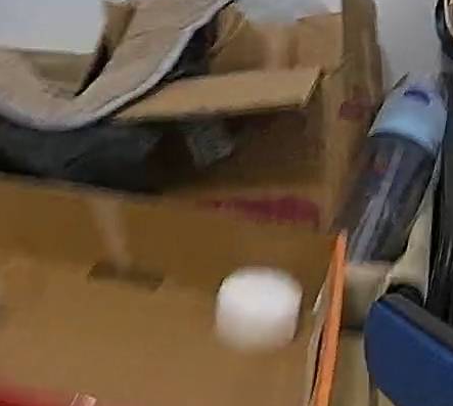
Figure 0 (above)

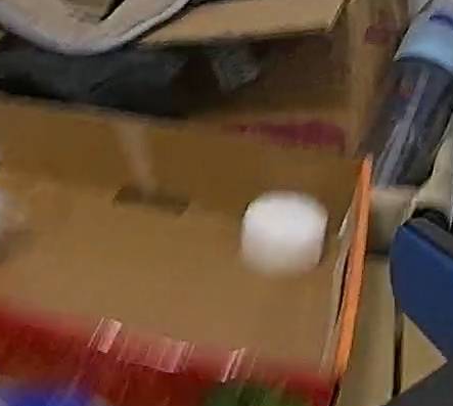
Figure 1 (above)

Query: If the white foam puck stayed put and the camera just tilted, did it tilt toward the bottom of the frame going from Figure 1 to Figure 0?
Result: no
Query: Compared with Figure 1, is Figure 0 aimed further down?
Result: no
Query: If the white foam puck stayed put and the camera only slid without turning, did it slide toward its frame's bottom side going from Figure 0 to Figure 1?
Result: yes
